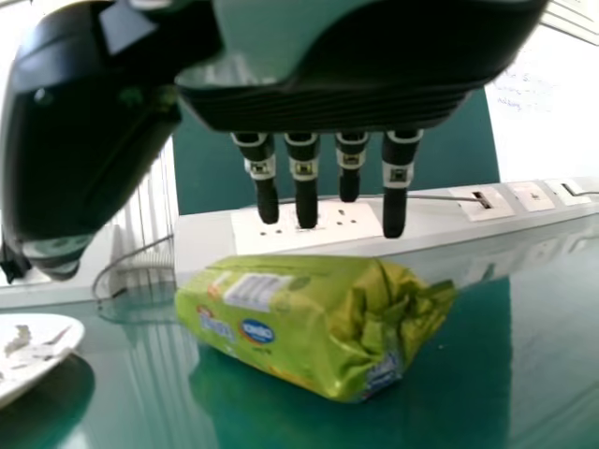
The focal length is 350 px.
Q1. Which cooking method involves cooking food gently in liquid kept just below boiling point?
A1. Simmering

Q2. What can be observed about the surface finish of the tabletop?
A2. The tabletop is glossy and shows reflections.

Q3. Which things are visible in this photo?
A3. A green packet, part of a white plate, wall sockets, cables and a dark robotic hand are visible.

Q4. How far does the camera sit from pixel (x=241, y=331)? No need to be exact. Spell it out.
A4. Thirteen centimetres.

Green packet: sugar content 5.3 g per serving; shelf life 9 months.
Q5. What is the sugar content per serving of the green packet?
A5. 5.3 g per serving

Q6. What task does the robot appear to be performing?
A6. Reaching for an item on the table

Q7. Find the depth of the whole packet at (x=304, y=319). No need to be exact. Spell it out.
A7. Ten centimetres.

